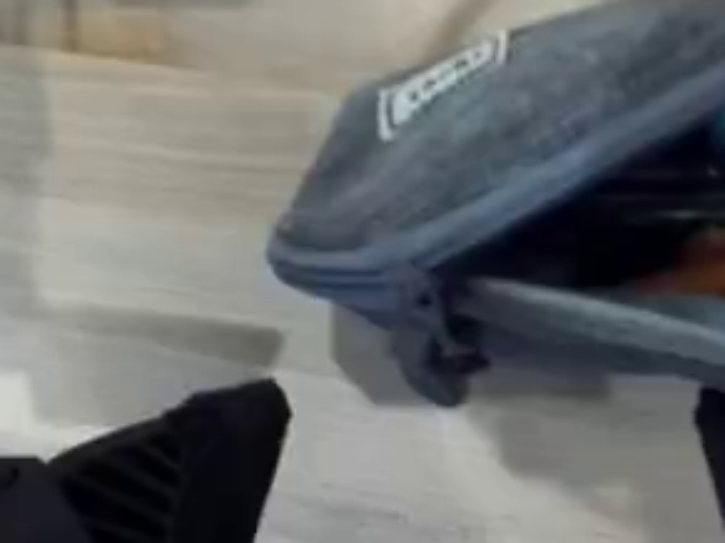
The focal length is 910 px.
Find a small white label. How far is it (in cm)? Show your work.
Position in the image: (402, 100)
Endpoints: (380, 119), (505, 33)
Apparent size = √((505 − 380)² + (119 − 33)²) = 152 px
Actual size ≈ 3.8 cm
Depth = focal length × actual size ÷ apparent size = 910 × 3.8 ÷ 152 = 22.8 cm
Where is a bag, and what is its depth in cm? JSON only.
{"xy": [472, 143], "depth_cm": 19.2}
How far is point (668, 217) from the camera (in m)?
0.224
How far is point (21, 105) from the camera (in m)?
0.290
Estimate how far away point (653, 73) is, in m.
0.165
